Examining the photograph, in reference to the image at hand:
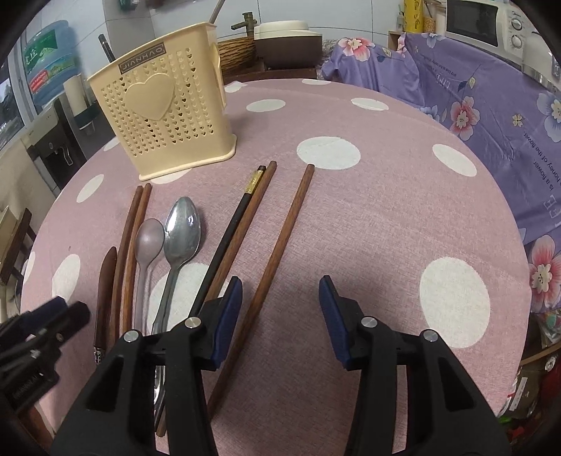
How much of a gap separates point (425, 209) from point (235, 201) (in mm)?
169

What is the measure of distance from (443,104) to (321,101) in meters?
0.58

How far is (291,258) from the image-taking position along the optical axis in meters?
0.14

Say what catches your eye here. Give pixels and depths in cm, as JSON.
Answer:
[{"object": "cream plastic utensil holder", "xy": [165, 115], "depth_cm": 17.6}, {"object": "shiny metal spoon", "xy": [180, 234], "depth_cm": 14.5}, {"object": "black chopstick", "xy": [231, 228], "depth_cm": 16.1}, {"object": "round table", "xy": [385, 217], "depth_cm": 15.7}, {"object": "dull pale spoon", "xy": [149, 245], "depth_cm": 15.0}]

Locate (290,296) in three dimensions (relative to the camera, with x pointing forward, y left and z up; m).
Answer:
(0.126, -0.006, -0.043)

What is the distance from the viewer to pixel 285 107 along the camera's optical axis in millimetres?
321

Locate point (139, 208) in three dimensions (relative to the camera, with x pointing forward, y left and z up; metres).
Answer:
(0.191, 0.148, 0.019)

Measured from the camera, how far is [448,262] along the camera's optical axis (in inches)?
4.87

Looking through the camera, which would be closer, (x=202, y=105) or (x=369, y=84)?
(x=202, y=105)

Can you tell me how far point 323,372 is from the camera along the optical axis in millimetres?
95

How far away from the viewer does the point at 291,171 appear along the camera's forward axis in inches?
8.06

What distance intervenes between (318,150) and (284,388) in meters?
0.22

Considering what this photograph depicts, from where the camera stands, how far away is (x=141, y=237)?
15.3 cm

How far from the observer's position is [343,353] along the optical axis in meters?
0.07

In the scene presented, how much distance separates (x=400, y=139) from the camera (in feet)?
0.77

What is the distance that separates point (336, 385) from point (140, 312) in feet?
0.45

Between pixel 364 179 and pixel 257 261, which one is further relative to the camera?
pixel 364 179

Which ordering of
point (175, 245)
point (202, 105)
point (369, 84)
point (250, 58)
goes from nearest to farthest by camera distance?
point (175, 245) → point (202, 105) → point (369, 84) → point (250, 58)
